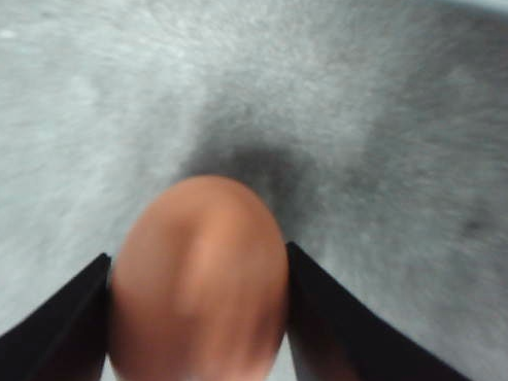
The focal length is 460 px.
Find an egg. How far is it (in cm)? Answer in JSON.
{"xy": [199, 313], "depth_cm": 9.0}
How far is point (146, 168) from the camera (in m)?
0.147
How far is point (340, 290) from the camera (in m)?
0.095
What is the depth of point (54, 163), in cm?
15.3
